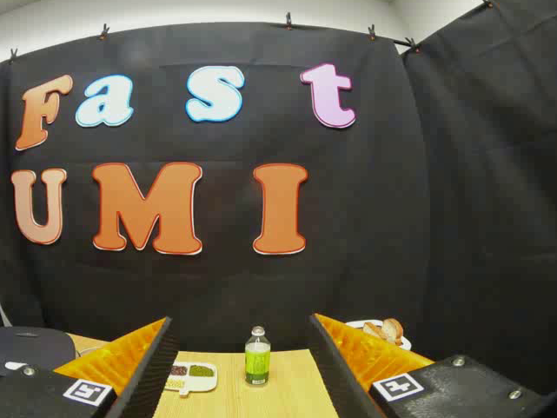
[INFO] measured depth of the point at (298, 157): 849 millimetres.
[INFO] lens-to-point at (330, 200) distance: 865 millimetres.
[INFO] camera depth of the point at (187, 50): 791 millimetres.
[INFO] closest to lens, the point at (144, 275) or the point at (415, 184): The point at (144, 275).
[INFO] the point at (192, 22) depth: 833 millimetres.
